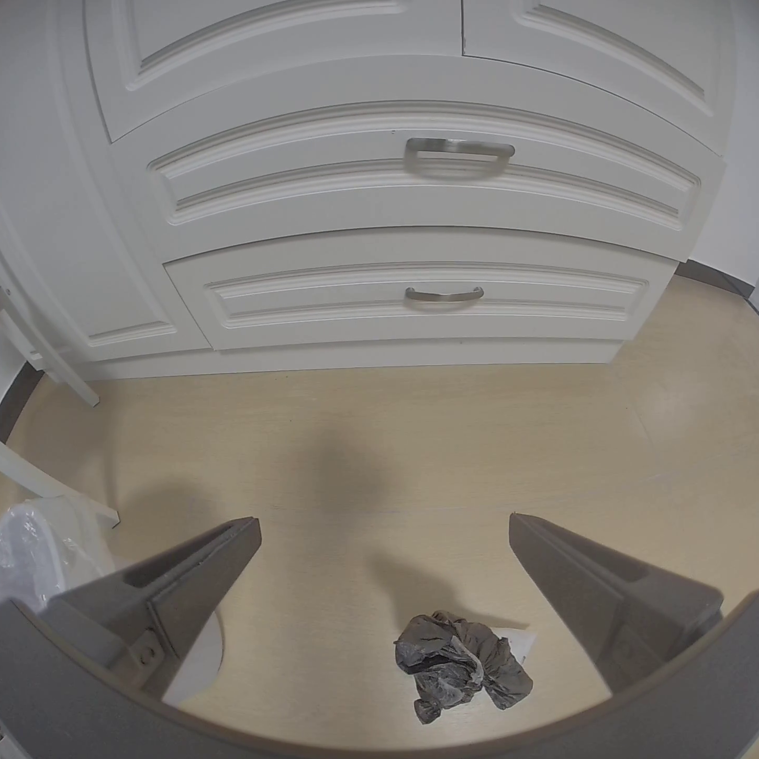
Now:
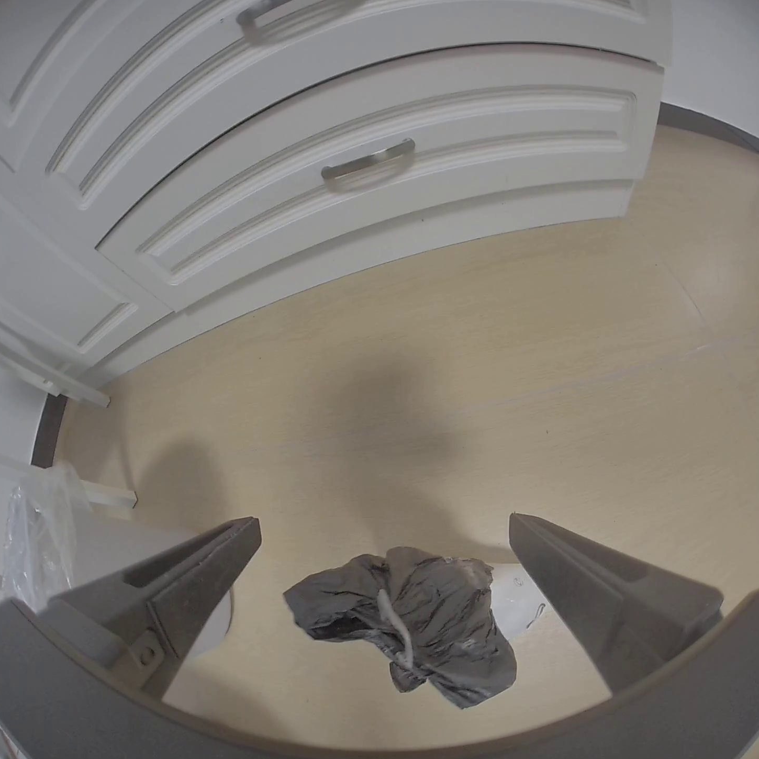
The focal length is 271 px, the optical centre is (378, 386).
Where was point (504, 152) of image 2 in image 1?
[540, 311]
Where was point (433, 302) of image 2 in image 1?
[456, 412]
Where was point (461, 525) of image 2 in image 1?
[463, 597]
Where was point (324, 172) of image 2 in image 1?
[407, 292]
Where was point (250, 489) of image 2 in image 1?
[268, 545]
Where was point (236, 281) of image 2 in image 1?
[286, 344]
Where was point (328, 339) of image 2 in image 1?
[363, 423]
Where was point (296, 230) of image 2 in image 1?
[361, 324]
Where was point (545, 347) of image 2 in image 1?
[537, 467]
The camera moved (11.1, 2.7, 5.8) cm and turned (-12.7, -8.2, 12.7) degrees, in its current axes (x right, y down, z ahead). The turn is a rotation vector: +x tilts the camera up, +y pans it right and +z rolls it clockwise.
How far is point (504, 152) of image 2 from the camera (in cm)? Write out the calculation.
Match in image 1: (540, 311)
Lens distortion: too large to triangulate
Estimated depth ≈ 24.0 cm
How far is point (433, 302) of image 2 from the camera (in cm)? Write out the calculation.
Match in image 1: (456, 412)
Lens distortion: small
Without the rotation = (456, 412) rotated by (12.7, 8.2, -12.7) degrees = (498, 328)
Disparity in x = 498 - 433 = 65 px
Pixels from centre = 498 - 378 = 120 px
Depth = (focal length · move right - pixels from centre · move ahead) / disparity = (271 · 11.1 - 120 · 5.8) / 65 = (3008.1 - 696) / 65 = 2312.1 / 65 = 35.6 cm
